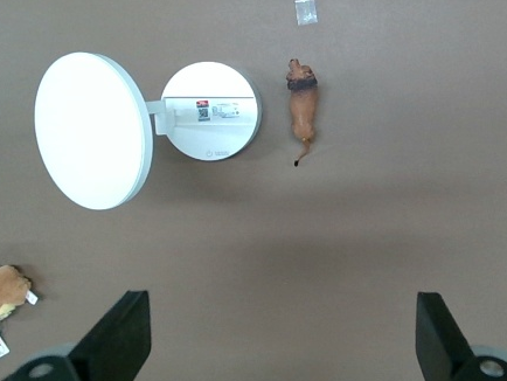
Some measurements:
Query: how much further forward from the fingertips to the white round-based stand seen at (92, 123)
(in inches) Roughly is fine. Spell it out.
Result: seven inches
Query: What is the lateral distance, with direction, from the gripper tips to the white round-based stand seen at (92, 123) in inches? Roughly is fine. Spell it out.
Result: left by six inches
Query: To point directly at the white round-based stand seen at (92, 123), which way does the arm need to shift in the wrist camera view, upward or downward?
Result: up
